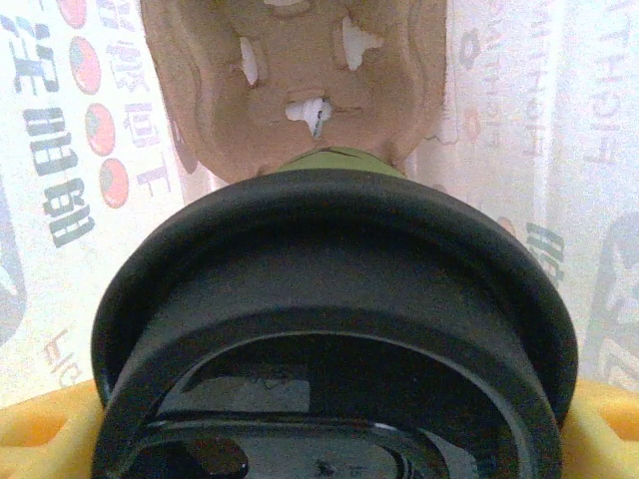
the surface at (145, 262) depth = 6.7 cm.
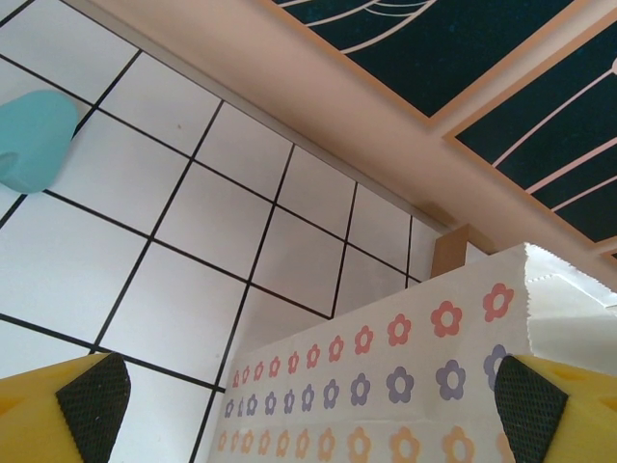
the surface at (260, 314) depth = 36.6 cm.
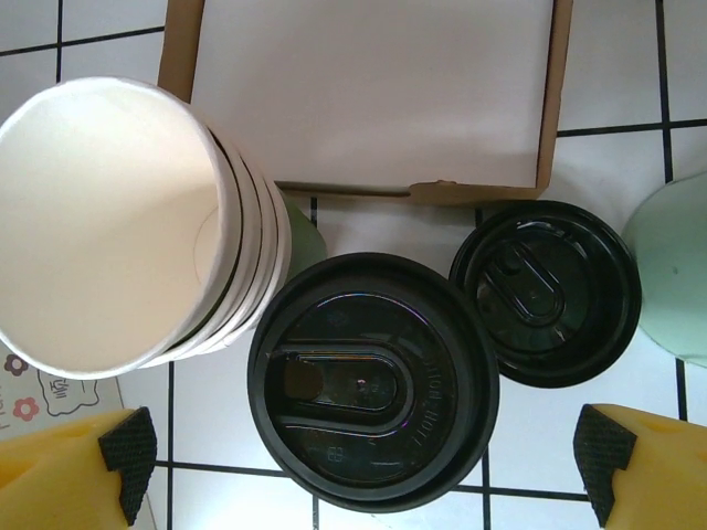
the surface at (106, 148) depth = 15.6 cm.
